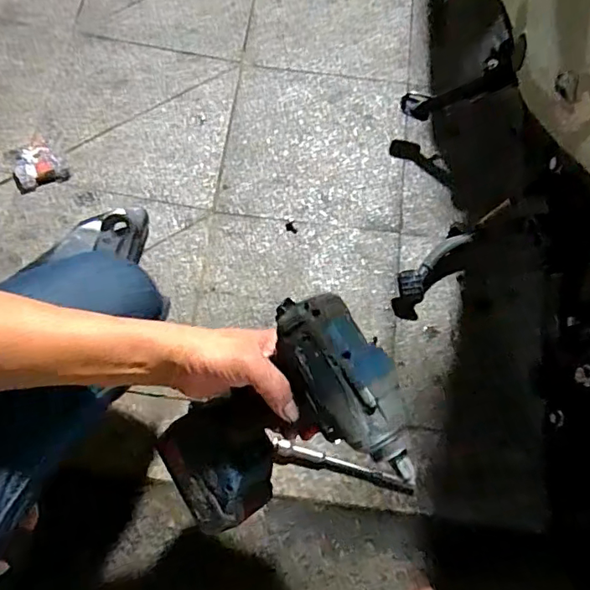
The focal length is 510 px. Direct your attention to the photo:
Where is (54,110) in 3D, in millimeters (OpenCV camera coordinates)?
(-396, -303, 837)

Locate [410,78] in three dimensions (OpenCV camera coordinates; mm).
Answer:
(205, -385, 907)

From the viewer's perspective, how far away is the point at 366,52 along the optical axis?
0.931 meters

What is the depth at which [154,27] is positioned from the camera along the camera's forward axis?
3.022 ft

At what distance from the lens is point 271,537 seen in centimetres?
66.4

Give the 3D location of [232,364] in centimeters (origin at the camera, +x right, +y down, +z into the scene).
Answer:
(-5.0, 5.6, 41.1)

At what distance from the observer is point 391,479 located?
682mm

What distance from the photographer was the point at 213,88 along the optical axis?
88.8cm

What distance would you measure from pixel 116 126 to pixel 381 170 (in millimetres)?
443

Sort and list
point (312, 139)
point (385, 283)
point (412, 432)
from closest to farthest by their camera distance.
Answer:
point (412, 432) → point (385, 283) → point (312, 139)

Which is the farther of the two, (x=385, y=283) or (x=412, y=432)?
(x=385, y=283)

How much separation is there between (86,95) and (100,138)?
0.291 feet

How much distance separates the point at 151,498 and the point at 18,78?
71.2 cm

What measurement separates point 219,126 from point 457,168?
399 mm

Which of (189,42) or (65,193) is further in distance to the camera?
(189,42)

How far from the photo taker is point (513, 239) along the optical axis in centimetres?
74.2

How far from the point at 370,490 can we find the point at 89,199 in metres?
0.600

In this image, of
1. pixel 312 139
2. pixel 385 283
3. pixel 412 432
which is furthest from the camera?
pixel 312 139

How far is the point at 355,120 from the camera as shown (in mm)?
881

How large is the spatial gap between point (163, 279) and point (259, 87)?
15.09 inches

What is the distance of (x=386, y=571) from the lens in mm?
649

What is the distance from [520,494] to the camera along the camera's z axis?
659mm

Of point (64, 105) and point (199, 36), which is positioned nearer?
point (64, 105)
